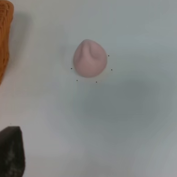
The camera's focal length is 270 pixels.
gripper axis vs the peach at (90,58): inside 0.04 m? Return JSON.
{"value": false}
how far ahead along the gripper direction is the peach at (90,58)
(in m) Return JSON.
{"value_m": 0.350}
